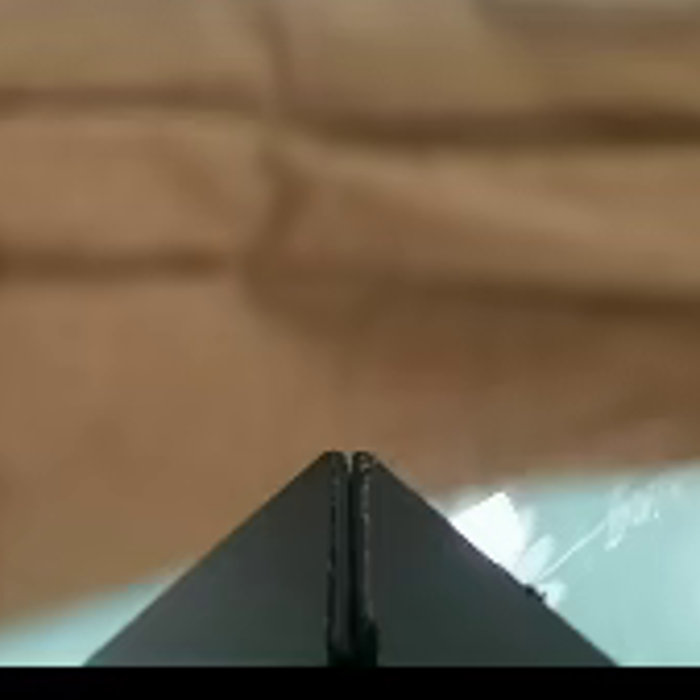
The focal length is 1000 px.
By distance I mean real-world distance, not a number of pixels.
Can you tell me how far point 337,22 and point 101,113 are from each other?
0.305ft

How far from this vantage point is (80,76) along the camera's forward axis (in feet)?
0.904

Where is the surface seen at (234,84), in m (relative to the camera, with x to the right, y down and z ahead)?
(-0.036, -0.082, 0.305)

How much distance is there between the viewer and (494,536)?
38.0 centimetres

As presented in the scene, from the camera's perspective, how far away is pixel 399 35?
34.6 centimetres

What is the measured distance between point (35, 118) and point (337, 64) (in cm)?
10.7

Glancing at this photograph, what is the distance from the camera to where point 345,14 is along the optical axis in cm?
33.1

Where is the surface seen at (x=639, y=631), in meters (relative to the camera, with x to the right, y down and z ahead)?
(0.129, 0.125, 0.443)

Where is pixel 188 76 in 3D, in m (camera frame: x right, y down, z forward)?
(-0.048, -0.081, 0.296)

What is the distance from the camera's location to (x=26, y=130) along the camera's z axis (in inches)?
10.50

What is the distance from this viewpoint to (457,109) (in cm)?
36.1

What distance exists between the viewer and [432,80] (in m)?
0.355

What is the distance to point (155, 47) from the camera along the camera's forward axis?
288mm

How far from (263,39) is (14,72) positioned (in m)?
0.081

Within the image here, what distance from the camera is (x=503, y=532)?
0.383 m
